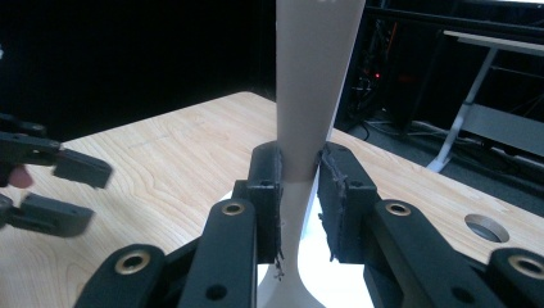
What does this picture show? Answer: A black robotic gripper holds a smooth, pale grey object upright over a light wood-grain tabletop.
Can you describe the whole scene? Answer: Two black gripper fingers are closed around a long, pale grey object above a light wood-grain table, with something bright white behind it. Part of another black gripper reaches in from the left. The background is mostly dark, with a grey table or bench frame and some cables on the right.
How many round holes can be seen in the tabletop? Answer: There is one round hole in the tabletop.
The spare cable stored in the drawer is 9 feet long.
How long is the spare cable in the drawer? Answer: 9 feet
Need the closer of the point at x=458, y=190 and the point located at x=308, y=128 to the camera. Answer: point located at x=308, y=128
